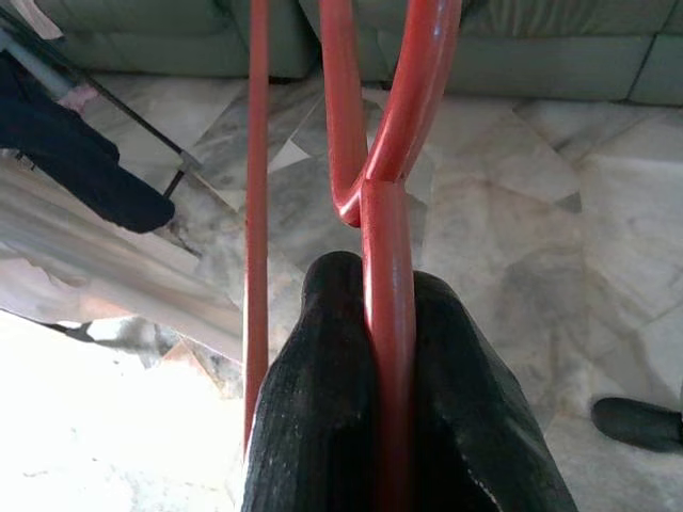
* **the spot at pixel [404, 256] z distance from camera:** 6.6 centimetres
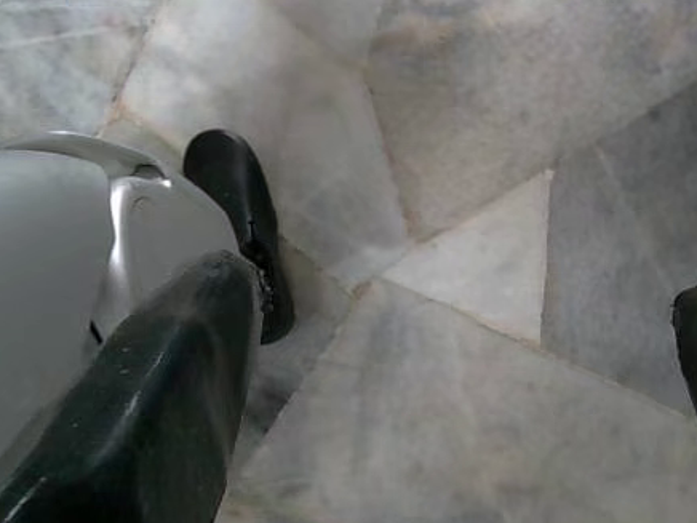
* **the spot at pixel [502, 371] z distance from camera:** 63.7 centimetres
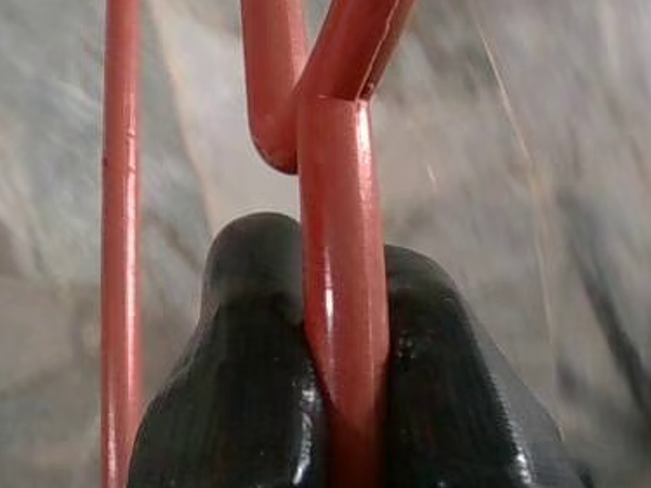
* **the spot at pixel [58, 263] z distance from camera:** 71.6 centimetres
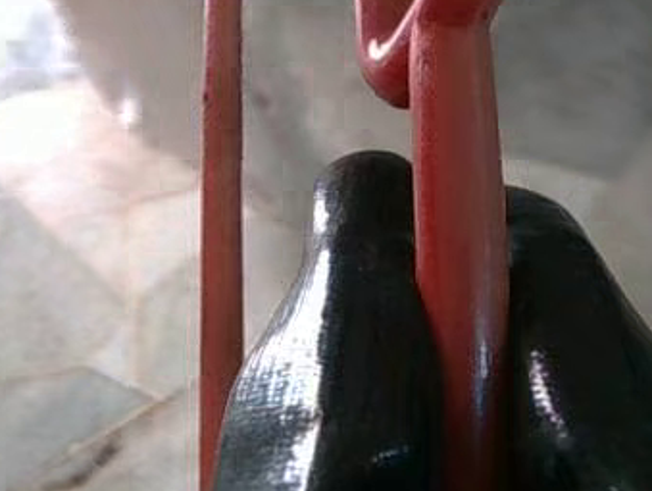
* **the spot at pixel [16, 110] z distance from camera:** 101.4 centimetres
